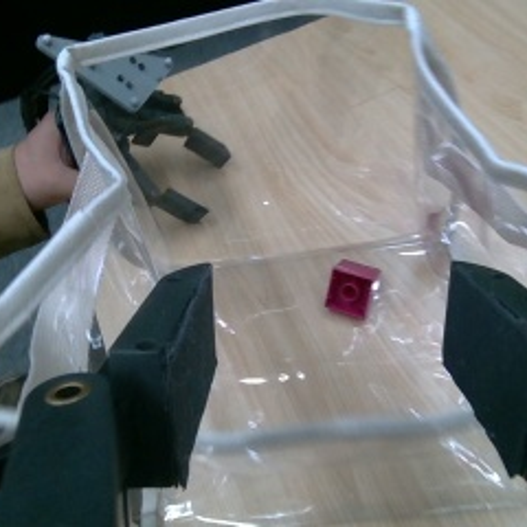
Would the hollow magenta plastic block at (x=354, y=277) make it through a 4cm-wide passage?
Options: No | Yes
Yes
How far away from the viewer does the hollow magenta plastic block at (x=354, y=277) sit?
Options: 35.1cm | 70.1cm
35.1cm
